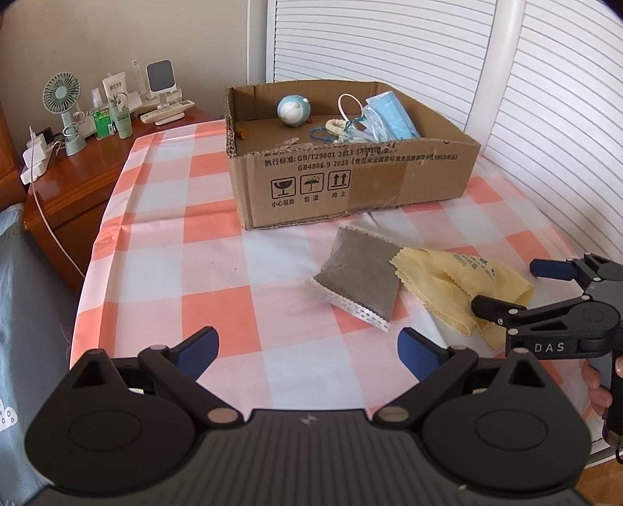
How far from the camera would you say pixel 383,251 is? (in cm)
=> 23.1 centimetres
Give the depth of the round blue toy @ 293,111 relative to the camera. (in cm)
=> 35.3 centimetres
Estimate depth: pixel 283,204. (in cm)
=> 23.9 centimetres
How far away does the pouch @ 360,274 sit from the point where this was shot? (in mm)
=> 208 millimetres
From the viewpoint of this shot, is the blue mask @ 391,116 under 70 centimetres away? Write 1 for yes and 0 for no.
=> 1
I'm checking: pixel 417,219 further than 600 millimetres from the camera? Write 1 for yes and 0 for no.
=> 0
